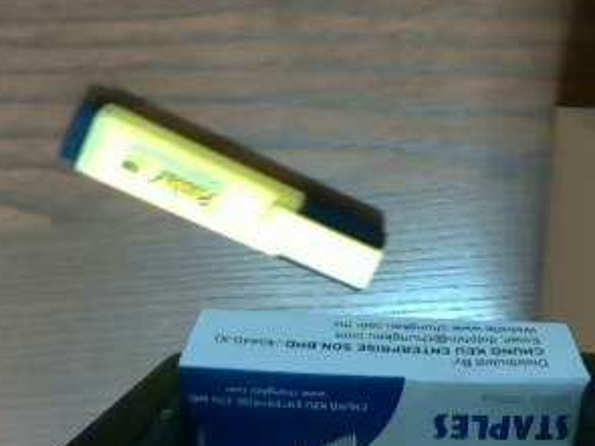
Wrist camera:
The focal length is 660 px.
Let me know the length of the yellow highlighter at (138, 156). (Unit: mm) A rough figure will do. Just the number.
116
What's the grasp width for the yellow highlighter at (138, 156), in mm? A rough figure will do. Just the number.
25
